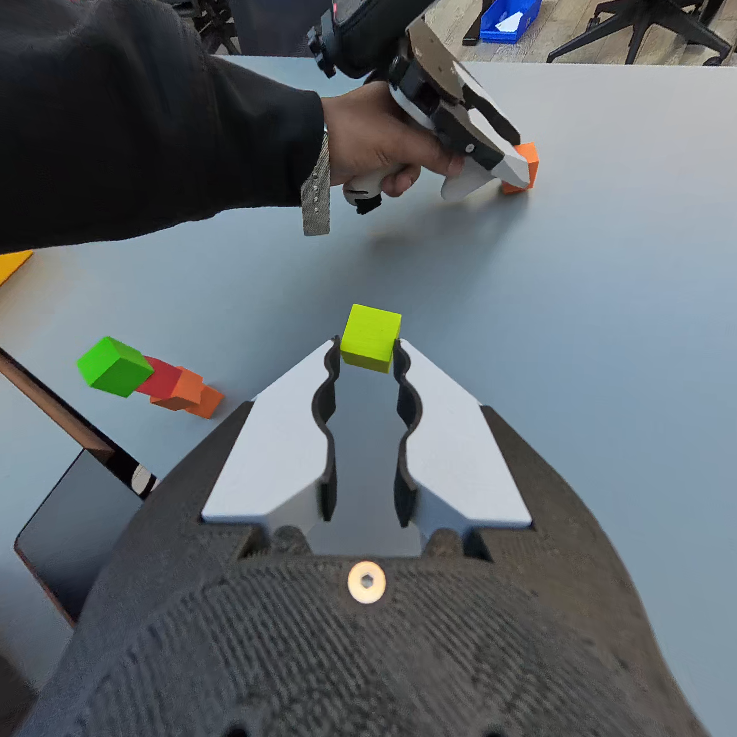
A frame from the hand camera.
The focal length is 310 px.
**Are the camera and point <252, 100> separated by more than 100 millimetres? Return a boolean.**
True

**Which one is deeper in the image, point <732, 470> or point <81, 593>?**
Point <81, 593>.

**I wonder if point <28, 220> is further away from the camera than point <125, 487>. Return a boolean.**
False

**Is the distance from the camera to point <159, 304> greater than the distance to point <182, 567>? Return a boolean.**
True

